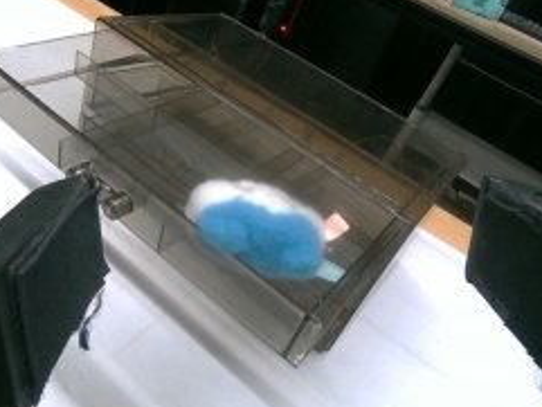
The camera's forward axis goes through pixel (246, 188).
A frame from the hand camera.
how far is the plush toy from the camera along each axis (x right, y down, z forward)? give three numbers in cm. (0.3, 1.4, 19.6)
